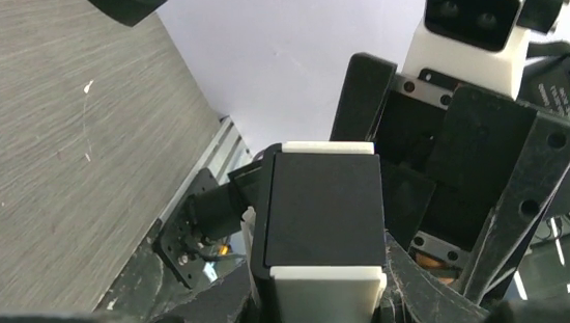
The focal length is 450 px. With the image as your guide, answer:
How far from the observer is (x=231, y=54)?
798mm

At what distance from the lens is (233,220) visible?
1.797 feet

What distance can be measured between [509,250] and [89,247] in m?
0.347

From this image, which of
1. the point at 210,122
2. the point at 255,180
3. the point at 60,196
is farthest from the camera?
the point at 210,122

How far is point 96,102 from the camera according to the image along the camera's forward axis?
19.74 inches

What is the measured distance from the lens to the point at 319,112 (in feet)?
2.729

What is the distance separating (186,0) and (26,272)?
21.46 inches

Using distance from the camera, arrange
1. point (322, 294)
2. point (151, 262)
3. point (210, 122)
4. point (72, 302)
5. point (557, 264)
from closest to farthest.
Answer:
point (322, 294)
point (72, 302)
point (151, 262)
point (210, 122)
point (557, 264)

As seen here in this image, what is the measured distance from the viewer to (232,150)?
0.806 m

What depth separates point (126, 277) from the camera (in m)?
0.429

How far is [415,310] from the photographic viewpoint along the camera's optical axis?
76mm

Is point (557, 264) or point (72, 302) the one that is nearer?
point (72, 302)

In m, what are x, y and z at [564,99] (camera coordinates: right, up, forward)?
(0.169, 0.038, 0.253)

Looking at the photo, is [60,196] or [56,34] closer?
[60,196]

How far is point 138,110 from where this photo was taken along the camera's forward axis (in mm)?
569

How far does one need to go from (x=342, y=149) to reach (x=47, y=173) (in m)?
0.370

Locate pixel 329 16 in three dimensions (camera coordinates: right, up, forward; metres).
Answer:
(0.076, 0.244, 0.758)

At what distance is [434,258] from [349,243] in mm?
148

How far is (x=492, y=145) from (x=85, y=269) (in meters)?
0.337

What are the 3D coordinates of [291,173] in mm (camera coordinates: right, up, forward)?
(2, -2, 88)

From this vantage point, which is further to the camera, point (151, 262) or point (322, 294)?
point (151, 262)

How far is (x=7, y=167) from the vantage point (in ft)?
1.190

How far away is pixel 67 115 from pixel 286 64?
0.426 m
